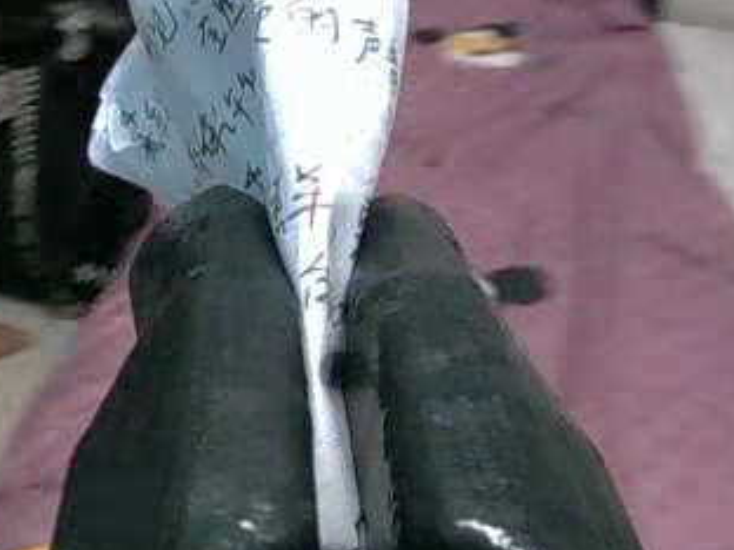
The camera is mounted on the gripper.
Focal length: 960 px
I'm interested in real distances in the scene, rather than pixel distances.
Prompt: How far does point (290, 189) sit from point (161, 146)?
Response: ~5.1 centimeters

Prompt: How much distance lies between point (546, 182) and point (492, 240), point to point?
Response: ~11.1 centimeters

Prompt: Calculate the distance from point (568, 81) to point (678, 527).
Response: ~58.5 centimeters

Prompt: What's nearer the camera in this picture, point (161, 146) or point (546, 182)?
Response: point (161, 146)

Prompt: depth from camera for point (504, 52)
Response: ~104.0 centimeters

Prompt: So how far away from us is point (568, 81) in this picture?
Response: ~100.7 centimeters

Prompt: Given point (678, 527) and point (290, 189), return the one closer to the camera.
Response: point (290, 189)

